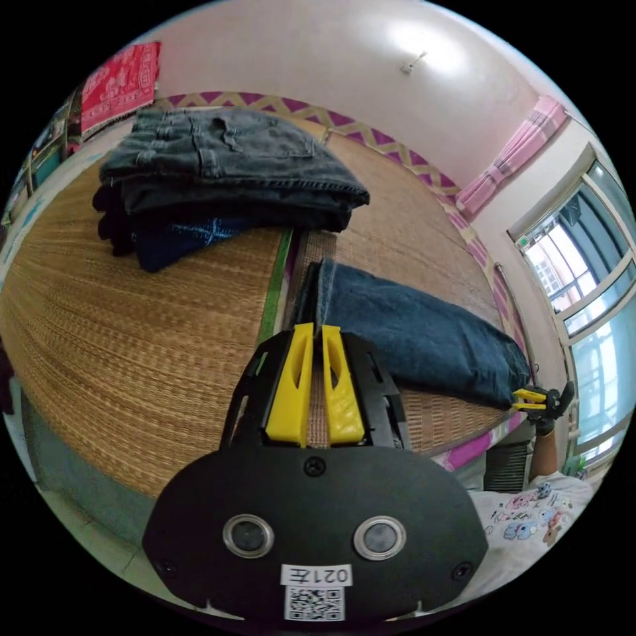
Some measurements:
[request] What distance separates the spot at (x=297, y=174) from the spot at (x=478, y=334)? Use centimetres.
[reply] 67.4
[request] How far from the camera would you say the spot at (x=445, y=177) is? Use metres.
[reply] 1.586
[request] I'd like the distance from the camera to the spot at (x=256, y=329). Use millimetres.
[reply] 253
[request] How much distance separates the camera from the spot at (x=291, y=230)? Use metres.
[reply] 0.359
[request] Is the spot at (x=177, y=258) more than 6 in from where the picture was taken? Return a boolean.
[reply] True
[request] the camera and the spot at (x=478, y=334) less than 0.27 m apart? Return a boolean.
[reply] False
